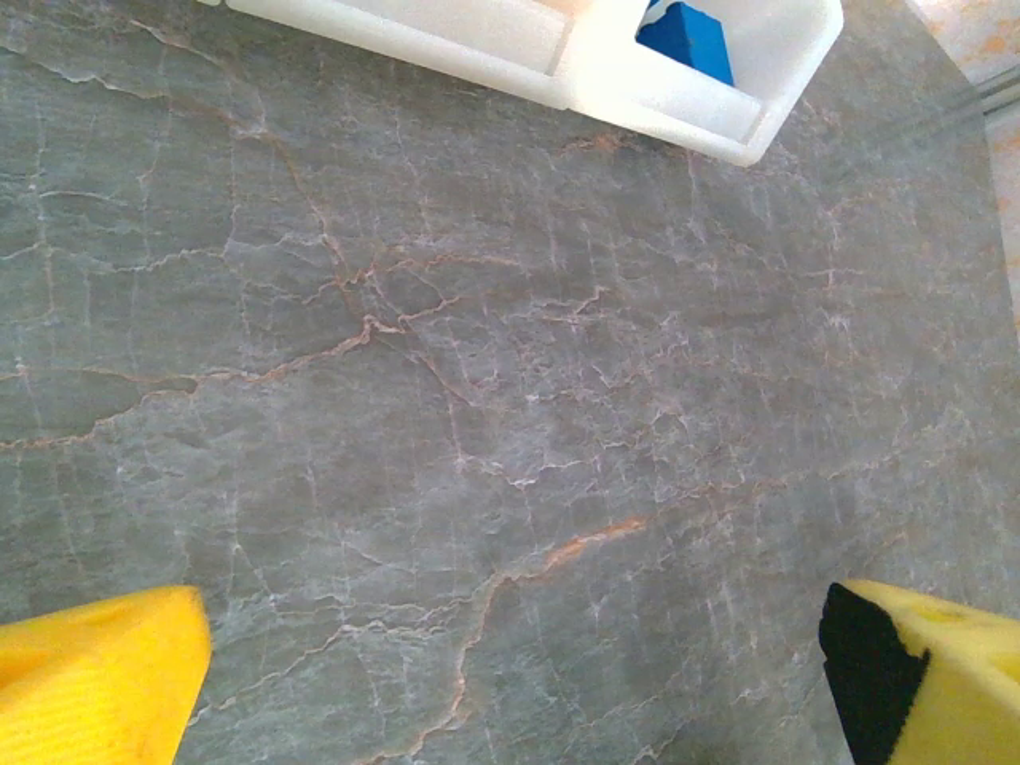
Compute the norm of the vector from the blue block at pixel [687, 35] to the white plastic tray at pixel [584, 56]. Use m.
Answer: Around 0.089 m
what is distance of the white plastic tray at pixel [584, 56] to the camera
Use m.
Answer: Around 0.216 m
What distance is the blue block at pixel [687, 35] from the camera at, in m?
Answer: Around 0.275 m
